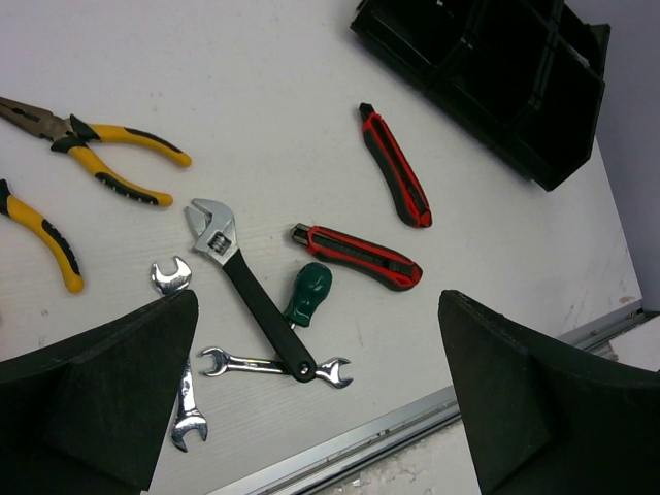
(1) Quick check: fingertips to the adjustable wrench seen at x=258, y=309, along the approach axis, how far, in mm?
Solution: About 103 mm
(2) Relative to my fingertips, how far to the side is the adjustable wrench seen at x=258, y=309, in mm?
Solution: Left: 59 mm
